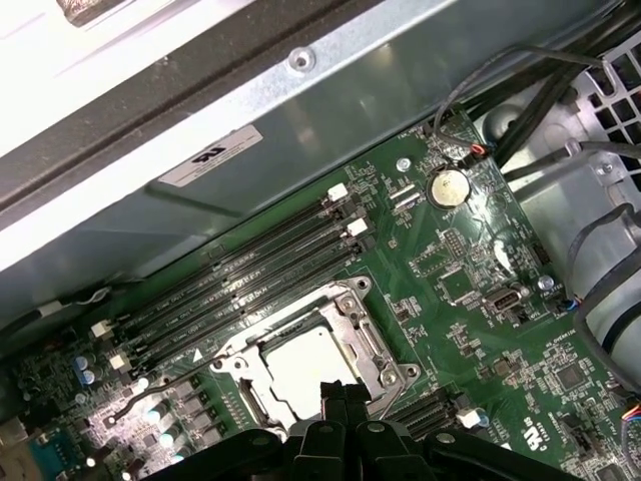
### Which one is more distant from the lens: the cpu cover at pixel (368, 346) or the spot at (2, 236)? Use a full sentence.
Comparing how far the cpu cover at pixel (368, 346) and the spot at (2, 236) are from the camera, the farther is the cpu cover at pixel (368, 346).

### What is the true 3D distance from the coin battery at pixel (448, 186) to the cpu cover at pixel (368, 346) in centimetres? Use a full sentence.
The distance of the coin battery at pixel (448, 186) from the cpu cover at pixel (368, 346) is about 10 centimetres.

### What's the 3D distance the spot at (2, 236) to the spot at (214, 26) in centimetres? Use a full sentence.
As the crow flies, the spot at (2, 236) to the spot at (214, 26) is 6 centimetres.

### Camera distance of the coin battery at pixel (448, 186) in centimetres? Use a full sentence.
The coin battery at pixel (448, 186) sits 21 centimetres from the camera.

### Now determine: the spot at (174, 222) or the spot at (396, 316), which is farther from the camera? Use a full sentence.
When the spot at (174, 222) and the spot at (396, 316) are compared by camera distance, the farther is the spot at (396, 316).

